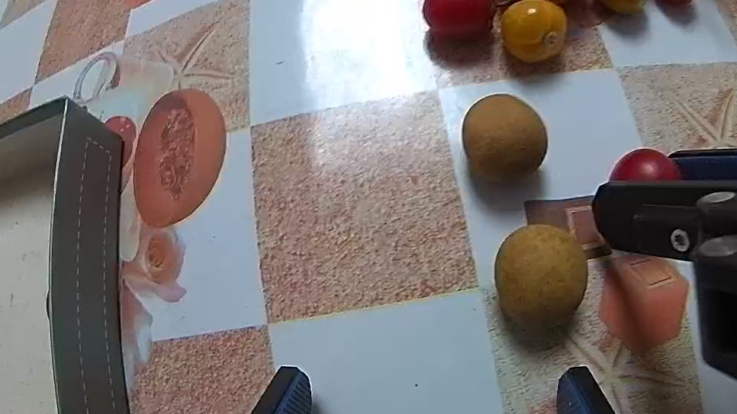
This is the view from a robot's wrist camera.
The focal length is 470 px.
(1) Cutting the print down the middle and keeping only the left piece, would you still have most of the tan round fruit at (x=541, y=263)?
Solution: no
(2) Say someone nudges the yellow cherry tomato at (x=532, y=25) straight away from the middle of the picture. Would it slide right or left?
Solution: right
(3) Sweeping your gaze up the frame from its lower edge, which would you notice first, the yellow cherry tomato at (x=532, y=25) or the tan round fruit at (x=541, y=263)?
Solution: the tan round fruit
